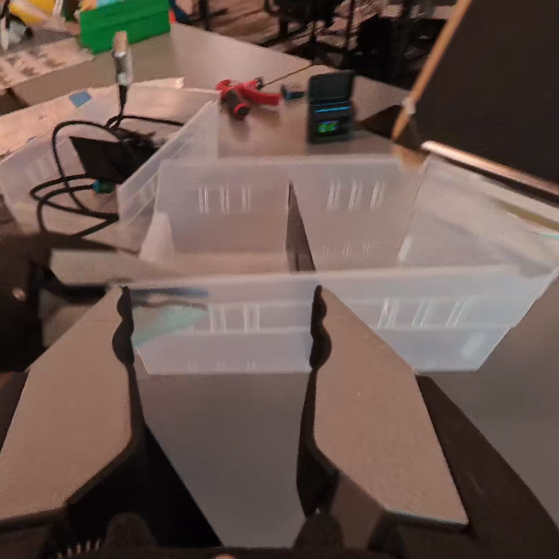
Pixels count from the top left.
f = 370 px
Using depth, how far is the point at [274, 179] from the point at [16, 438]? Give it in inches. 14.3 in
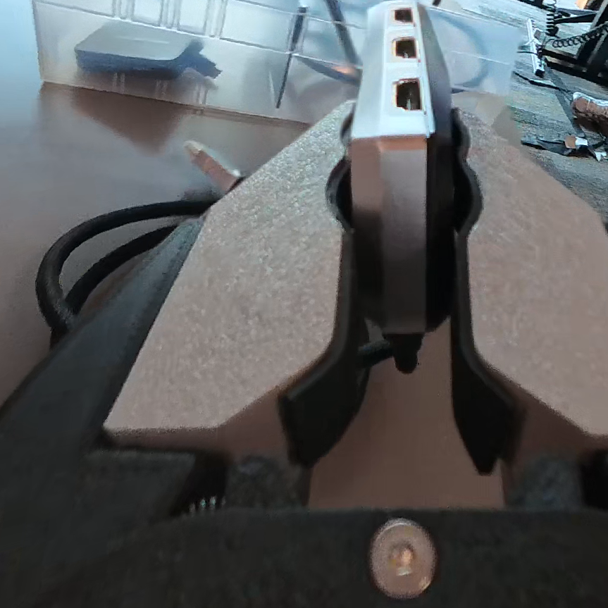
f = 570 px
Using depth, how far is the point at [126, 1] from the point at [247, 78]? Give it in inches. 3.1 in
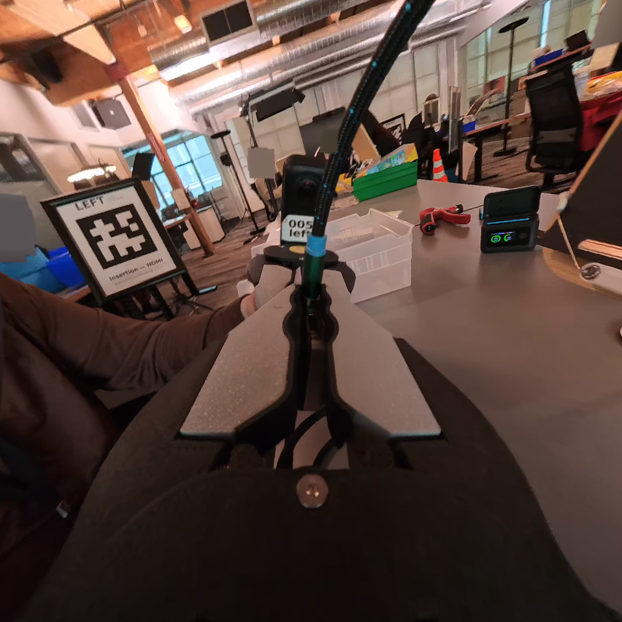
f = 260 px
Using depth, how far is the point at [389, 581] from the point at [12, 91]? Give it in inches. 242.4 in
